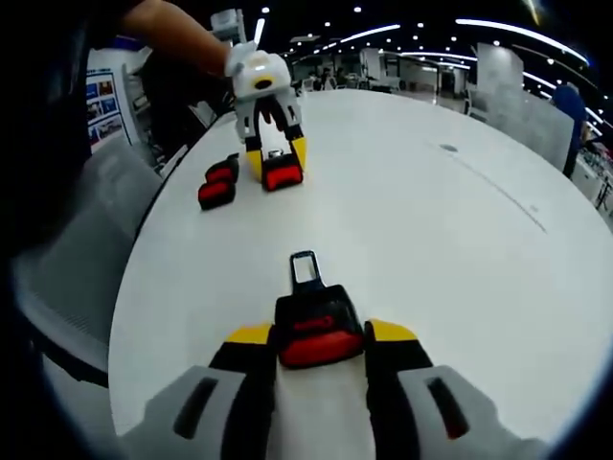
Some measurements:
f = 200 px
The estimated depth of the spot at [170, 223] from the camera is 9.8 inches.
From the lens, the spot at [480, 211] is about 7.4 inches away.
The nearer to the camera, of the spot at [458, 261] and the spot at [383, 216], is the spot at [458, 261].
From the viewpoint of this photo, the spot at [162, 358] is 4.4 inches away.
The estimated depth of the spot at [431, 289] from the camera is 5.3 inches.
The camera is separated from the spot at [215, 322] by 5.4 inches.
